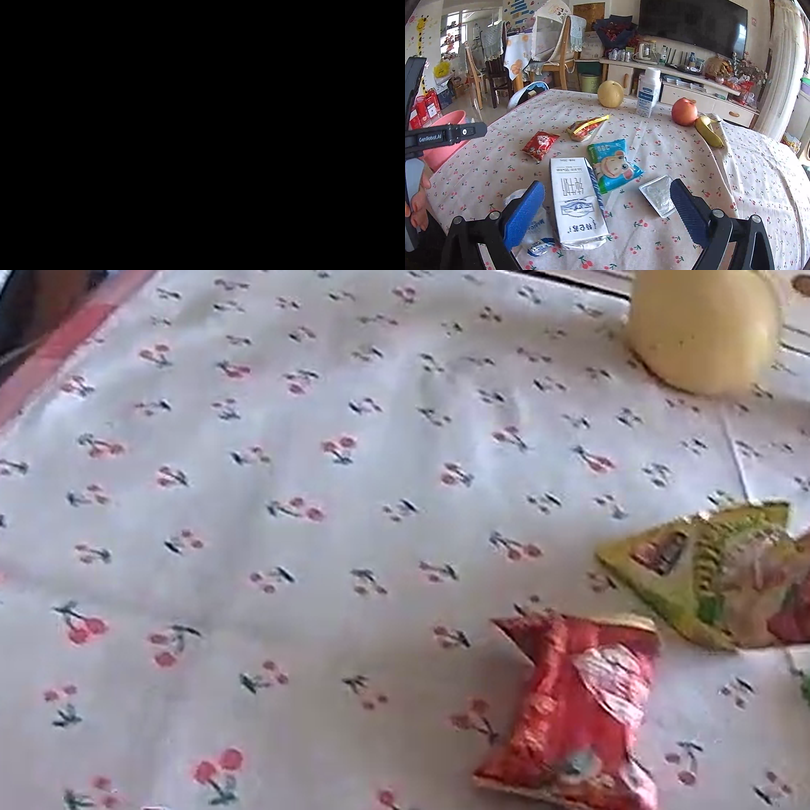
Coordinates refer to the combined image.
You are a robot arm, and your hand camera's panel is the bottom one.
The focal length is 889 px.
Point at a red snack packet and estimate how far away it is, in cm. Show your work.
Pixel: (570, 718)
Endpoints: (565, 809), (572, 613)
Size in the image = sqrt((572 - 565)^2 + (809 - 613)^2) = 196 px
True size: about 5.5 cm
Depth = focal length * true size / size in the image = 889 * 5.5 / 196 = 24.9 cm
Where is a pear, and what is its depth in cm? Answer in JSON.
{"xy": [704, 318], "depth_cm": 40.7}
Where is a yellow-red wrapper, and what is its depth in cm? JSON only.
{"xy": [742, 565], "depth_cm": 29.0}
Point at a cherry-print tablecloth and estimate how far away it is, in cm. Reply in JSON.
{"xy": [278, 648], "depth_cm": 25.2}
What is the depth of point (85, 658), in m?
0.231
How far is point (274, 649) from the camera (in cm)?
25.2
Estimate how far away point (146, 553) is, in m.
0.267
